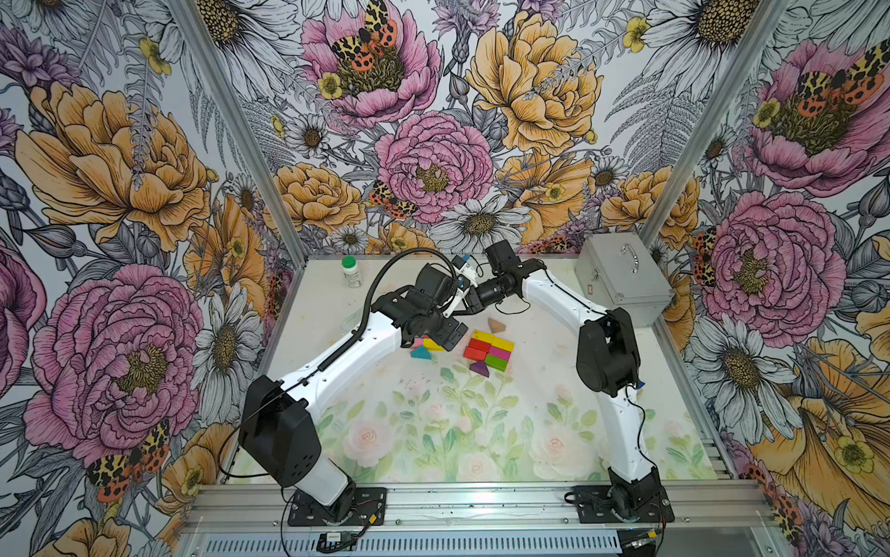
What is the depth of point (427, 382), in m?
0.94
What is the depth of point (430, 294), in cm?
62.8
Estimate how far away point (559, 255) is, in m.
1.29
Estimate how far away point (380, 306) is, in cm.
58.0
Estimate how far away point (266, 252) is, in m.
1.06
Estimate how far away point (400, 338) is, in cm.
56.3
